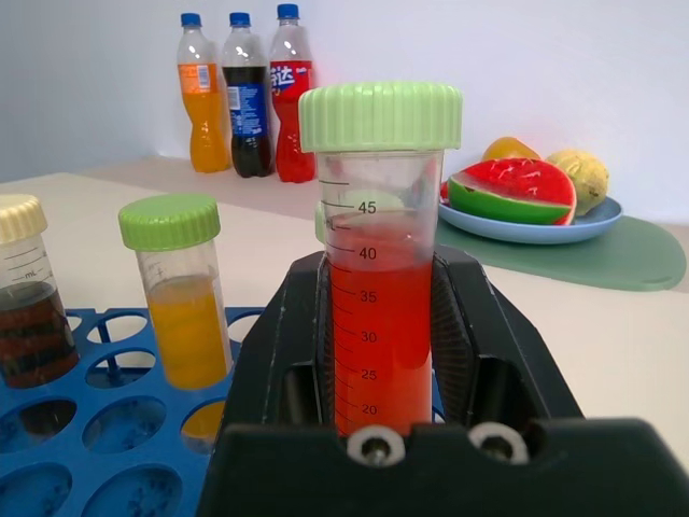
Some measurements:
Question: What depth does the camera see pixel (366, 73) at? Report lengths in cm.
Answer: 62.2

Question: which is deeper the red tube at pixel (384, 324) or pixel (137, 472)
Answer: pixel (137, 472)

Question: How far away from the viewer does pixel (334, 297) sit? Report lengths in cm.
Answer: 9.8

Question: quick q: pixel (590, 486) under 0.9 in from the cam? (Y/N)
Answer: N

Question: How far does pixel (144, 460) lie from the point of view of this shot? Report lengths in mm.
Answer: 132

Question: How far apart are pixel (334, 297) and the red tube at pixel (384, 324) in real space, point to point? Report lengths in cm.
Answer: 1.4

